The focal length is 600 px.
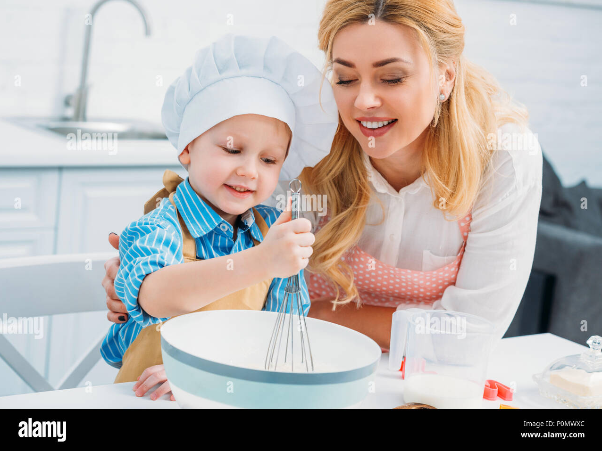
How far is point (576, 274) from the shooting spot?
6.37ft

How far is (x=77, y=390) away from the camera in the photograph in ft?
2.14

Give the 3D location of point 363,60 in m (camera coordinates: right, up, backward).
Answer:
(0.10, 0.25, -0.91)

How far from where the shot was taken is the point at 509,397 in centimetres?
71

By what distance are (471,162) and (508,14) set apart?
7.51ft

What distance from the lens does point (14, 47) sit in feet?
7.04

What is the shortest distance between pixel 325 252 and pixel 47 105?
165cm

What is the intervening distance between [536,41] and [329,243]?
2548 mm

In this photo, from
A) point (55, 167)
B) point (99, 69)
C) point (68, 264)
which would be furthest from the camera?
point (99, 69)

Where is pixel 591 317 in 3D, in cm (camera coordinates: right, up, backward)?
(94, -30, -194)

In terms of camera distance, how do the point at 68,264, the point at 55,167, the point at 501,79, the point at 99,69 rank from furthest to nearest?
the point at 501,79
the point at 99,69
the point at 55,167
the point at 68,264

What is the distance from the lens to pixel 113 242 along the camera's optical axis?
3.38 feet

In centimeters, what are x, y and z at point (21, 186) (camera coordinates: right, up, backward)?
(-73, 10, -156)

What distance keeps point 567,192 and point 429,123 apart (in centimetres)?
146

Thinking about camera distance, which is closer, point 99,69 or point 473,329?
point 473,329

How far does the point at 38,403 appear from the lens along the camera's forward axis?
62 centimetres

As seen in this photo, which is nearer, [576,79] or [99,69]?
[99,69]

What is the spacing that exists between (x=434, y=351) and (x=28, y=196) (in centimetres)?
127

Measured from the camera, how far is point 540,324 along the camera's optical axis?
202cm

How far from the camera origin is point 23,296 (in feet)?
3.10

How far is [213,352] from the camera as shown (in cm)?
69

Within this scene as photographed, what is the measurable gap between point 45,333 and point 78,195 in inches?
16.8
